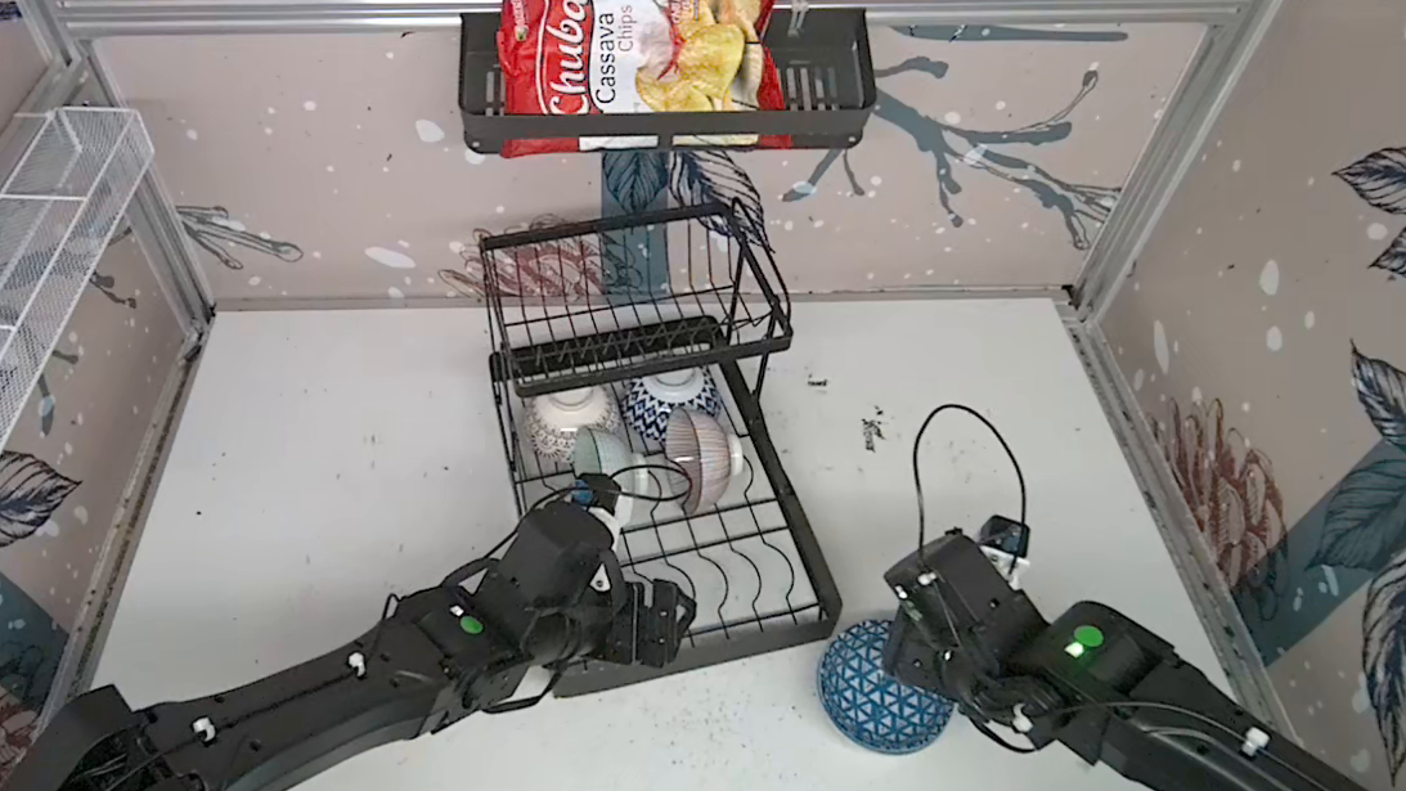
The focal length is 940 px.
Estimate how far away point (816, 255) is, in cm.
121.6
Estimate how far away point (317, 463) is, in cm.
108.2
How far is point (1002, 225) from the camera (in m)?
1.200
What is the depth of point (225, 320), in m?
1.235
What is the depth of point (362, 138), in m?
1.087
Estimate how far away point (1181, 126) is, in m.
1.052
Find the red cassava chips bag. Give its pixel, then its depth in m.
(574, 40), 0.890 m
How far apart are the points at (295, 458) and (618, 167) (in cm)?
51.4
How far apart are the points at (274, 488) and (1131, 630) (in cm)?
84.9
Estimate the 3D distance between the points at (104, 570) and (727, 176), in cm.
85.3
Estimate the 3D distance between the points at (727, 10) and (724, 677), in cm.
63.2
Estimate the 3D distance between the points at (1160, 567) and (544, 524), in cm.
73.1
